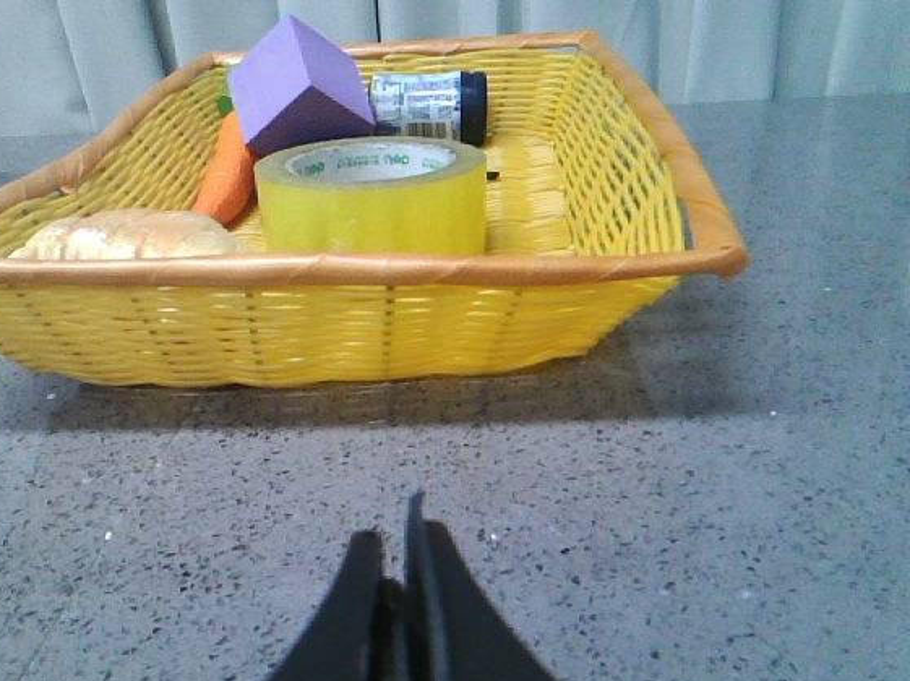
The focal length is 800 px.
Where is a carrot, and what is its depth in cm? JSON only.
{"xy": [224, 167], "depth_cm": 47.3}
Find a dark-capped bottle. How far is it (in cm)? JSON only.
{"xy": [430, 107], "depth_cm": 53.3}
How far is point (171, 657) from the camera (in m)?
0.20
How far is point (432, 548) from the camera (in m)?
0.10
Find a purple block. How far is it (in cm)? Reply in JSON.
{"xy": [297, 85], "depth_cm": 46.3}
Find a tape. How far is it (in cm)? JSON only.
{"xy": [370, 193], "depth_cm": 33.7}
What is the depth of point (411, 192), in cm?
34.0
